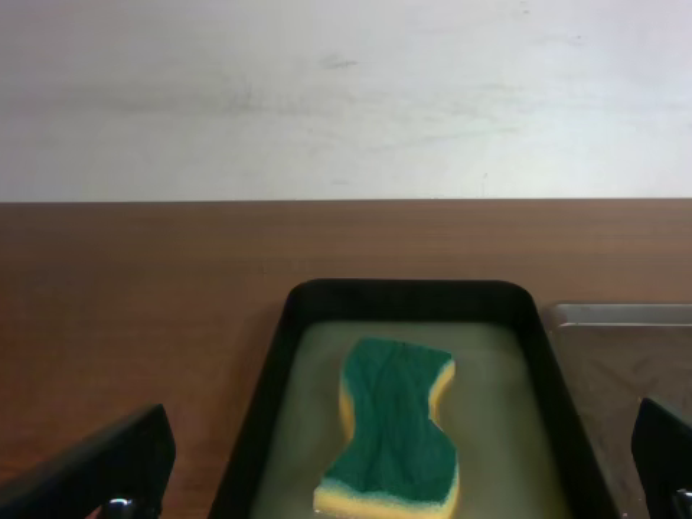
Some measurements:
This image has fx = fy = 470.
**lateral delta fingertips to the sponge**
0.7 centimeters left.

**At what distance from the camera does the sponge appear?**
Approx. 23.5 centimeters.

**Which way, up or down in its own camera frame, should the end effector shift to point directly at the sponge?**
Down.

